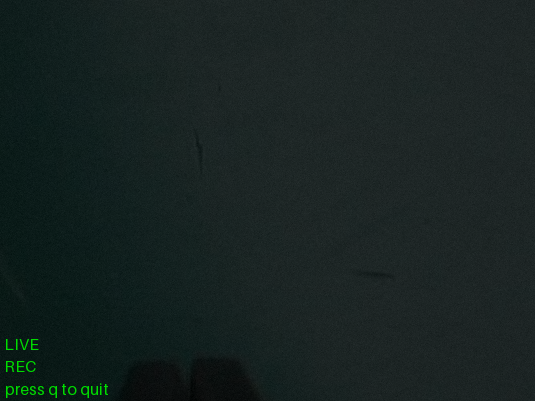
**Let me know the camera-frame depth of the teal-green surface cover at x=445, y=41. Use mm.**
252 mm

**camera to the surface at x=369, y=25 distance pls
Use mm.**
252 mm

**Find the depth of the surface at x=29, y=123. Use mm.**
242 mm

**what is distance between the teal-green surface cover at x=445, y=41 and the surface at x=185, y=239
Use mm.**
82 mm

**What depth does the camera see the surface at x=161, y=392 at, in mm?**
106 mm

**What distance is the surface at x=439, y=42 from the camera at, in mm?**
251 mm

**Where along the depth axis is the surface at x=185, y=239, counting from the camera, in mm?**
239 mm

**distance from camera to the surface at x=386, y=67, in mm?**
250 mm

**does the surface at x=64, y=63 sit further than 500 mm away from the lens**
no

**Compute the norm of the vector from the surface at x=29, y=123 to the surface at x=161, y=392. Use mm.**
150 mm

